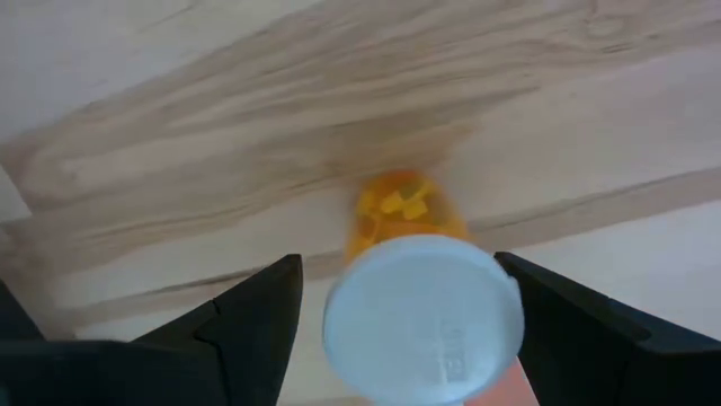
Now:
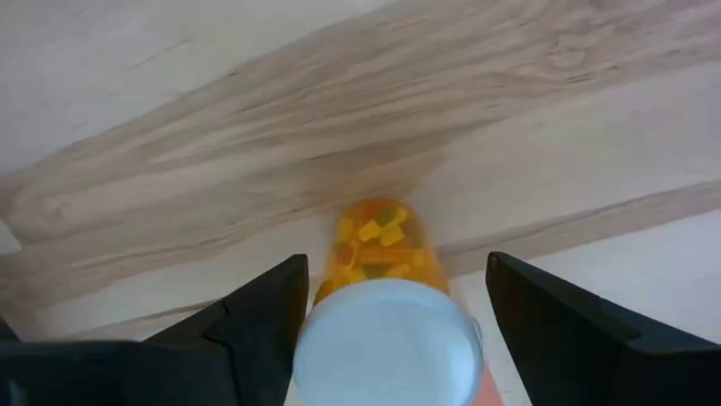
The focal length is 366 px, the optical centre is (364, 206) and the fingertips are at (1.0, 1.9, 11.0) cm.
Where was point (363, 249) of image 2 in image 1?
[385, 223]
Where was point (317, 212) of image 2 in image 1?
[339, 183]
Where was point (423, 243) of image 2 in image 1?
[449, 217]
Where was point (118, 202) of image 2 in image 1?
[135, 167]
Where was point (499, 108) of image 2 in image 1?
[533, 77]
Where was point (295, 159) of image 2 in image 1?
[320, 125]
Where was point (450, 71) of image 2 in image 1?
[484, 37]
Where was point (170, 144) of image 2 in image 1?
[192, 107]
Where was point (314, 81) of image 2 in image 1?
[343, 44]
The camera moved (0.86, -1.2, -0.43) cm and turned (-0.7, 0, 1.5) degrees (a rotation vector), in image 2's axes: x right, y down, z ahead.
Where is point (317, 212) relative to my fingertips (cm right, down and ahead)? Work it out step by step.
Match in image 1: (339, 183)
Lens distortion: small
Corrected for the turn = (339, 183) rotated by (0.7, 0, -1.5) degrees = (338, 179)
Parallax in y = 179 - 212 = -33 px
Pixels from centre = 179 - 206 = -27 px
Depth = (focal length * move down - pixels from centre * move ahead) / parallax = (366 * (-1.2) - (-27) * (-0.43)) / (-33) = (-439.2 - 11.61) / (-33) = -450.81 / (-33) = 13.7 cm
Right of the camera = (x - centre x) * depth / focal length = (317 - 364) * 13.7 / 366 = -1.8 cm
Down from the camera = (y - centre y) * depth / focal length = (212 - 206) * 13.7 / 366 = 0.2 cm
From the fingertips = (right, down, depth) - fingertips = (-1.8, 0.2, 13.7) - (1.0, 1.9, 11.0) = (-2.8, -1.7, 2.7) cm
Between the fingers? no
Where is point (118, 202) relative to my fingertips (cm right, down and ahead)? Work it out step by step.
Match in image 1: (135, 167)
Lens distortion: small
Corrected for the turn = (135, 167) rotated by (0.7, 0, -1.5) degrees = (134, 168)
Parallax in y = 168 - 202 = -34 px
Pixels from centre = 168 - 206 = -38 px
Depth = (focal length * move down - pixels from centre * move ahead) / parallax = (366 * (-1.2) - (-38) * (-0.43)) / (-34) = (-439.2 - 16.34) / (-34) = -455.54 / (-34) = 13.4 cm
Right of the camera = (x - centre x) * depth / focal length = (118 - 364) * 13.4 / 366 = -9.0 cm
Down from the camera = (y - centre y) * depth / focal length = (202 - 206) * 13.4 / 366 = -0.1 cm
From the fingertips = (right, down, depth) - fingertips = (-9.0, -0.1, 13.4) - (1.0, 1.9, 11.0) = (-10.0, -2.0, 2.4) cm
Between the fingers? no
